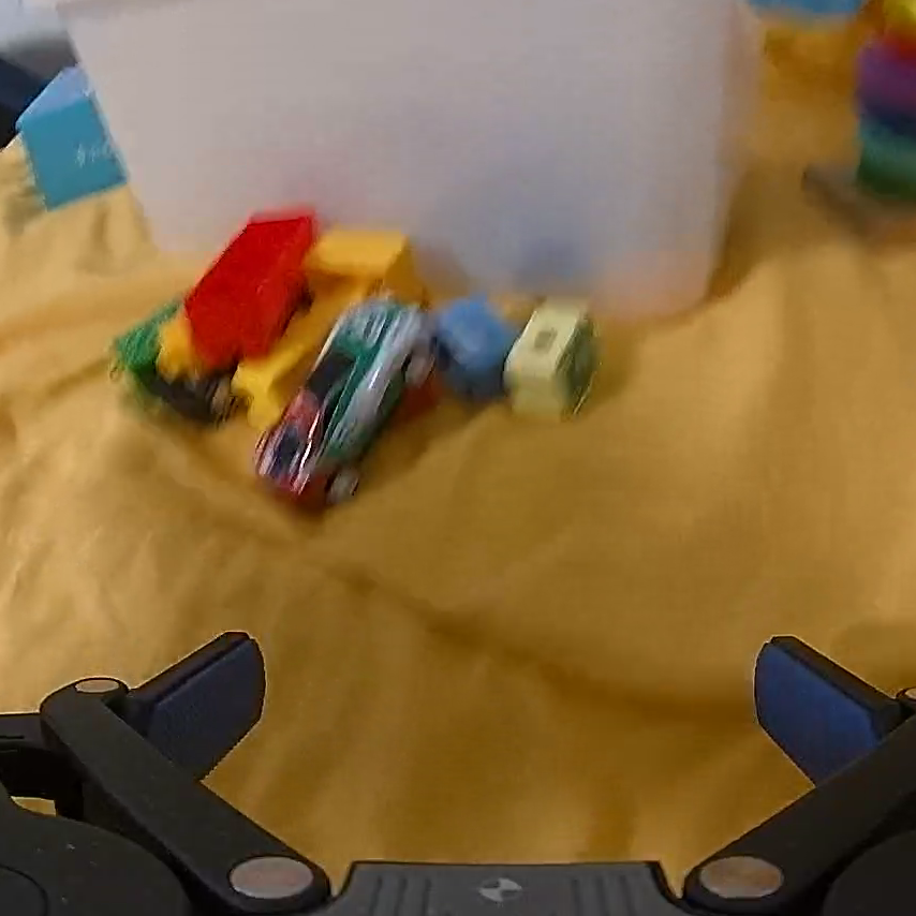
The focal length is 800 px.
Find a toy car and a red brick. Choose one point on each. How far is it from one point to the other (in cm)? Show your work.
Toy car: at (351, 392), depth ≈ 21.2 cm
Red brick: at (251, 286), depth ≈ 22.9 cm
Offset in the image plane ≈ 4.9 cm
Depth offset = 22.9 - 21.2 = 1.7 cm
Total distance = √(offset in the image plane² + depth offset²) = √(4.9² + 1.7²) = 5.2 cm
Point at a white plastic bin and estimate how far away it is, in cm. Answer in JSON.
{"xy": [415, 59], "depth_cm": 20.8}
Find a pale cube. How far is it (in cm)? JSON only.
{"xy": [551, 359], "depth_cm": 22.0}
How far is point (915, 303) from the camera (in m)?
0.250
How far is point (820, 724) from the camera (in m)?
0.103
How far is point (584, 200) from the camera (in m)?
0.227
